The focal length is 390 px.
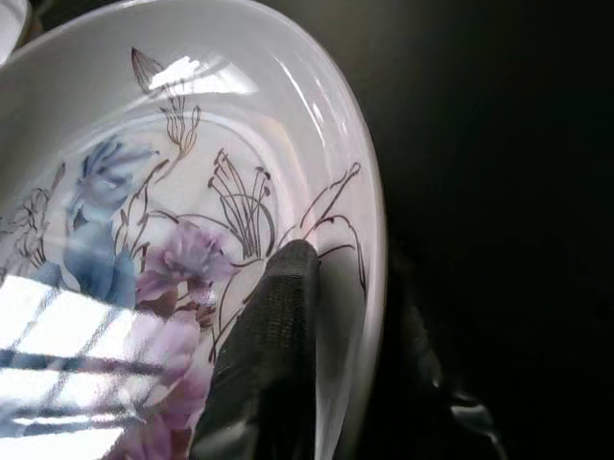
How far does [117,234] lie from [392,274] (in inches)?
4.60

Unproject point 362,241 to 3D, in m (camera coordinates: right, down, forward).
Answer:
(0.012, 0.004, 0.087)

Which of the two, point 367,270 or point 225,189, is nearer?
point 367,270

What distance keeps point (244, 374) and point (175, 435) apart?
62 mm

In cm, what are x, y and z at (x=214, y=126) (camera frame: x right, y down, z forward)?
(-3.4, -3.6, 14.5)

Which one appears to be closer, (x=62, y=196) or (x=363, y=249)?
(x=363, y=249)

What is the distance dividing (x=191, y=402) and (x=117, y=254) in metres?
0.066

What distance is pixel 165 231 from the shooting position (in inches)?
5.52

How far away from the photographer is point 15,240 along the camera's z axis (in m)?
0.163

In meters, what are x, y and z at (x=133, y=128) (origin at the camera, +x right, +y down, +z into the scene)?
(-0.072, -0.040, 0.162)

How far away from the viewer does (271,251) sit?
0.118 meters

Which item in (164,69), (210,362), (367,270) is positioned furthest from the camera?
(164,69)

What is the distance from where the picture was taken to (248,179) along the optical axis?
0.430 feet

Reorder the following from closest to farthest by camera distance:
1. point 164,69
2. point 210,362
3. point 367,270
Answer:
point 367,270, point 210,362, point 164,69

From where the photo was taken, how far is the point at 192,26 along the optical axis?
0.145m

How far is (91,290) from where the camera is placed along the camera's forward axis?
141mm

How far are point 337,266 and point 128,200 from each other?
100mm

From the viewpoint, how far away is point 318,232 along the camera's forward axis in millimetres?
107

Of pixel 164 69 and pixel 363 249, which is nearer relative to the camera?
pixel 363 249

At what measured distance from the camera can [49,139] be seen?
0.166 metres

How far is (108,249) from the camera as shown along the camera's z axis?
0.483 ft

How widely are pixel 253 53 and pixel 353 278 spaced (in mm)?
89

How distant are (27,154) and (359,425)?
0.575 ft
